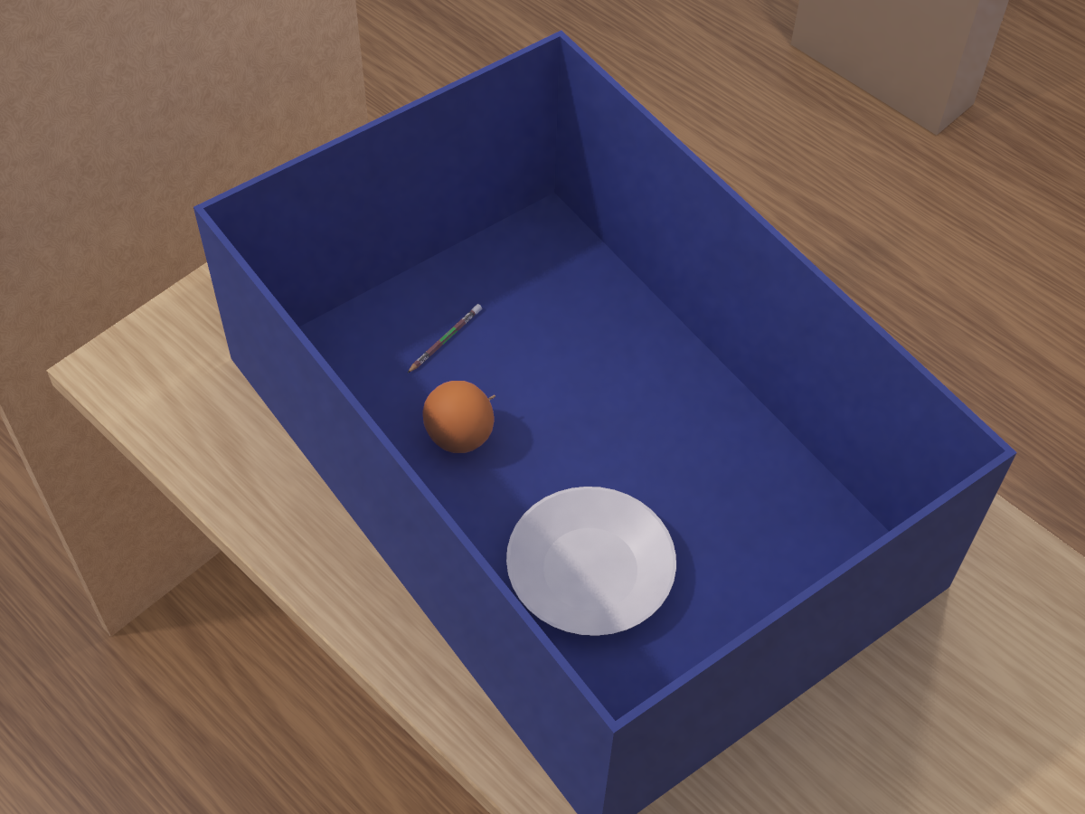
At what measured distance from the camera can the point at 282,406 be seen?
140.8cm

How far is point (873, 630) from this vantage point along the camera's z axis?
1.30 m

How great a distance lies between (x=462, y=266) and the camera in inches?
61.68

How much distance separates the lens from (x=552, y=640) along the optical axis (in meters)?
1.32

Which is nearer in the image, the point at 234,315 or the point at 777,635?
the point at 777,635

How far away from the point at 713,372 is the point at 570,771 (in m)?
0.47

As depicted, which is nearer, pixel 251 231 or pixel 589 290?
pixel 251 231

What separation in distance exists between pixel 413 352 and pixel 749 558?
392 millimetres

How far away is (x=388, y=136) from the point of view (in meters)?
1.40

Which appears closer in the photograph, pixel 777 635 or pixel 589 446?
pixel 777 635

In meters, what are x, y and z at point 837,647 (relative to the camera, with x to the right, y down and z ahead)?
(0.247, 0.201, 1.262)

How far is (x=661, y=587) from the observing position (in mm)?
1333

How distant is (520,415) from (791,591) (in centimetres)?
31.0

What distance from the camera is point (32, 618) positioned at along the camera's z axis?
7.292 ft

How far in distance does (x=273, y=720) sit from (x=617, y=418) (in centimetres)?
92.3

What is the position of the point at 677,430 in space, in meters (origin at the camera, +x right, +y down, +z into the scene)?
(0.130, 0.023, 1.452)

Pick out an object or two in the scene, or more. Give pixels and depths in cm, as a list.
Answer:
- pencil (446,337): 150.4 cm

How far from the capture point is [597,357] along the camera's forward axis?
1501mm
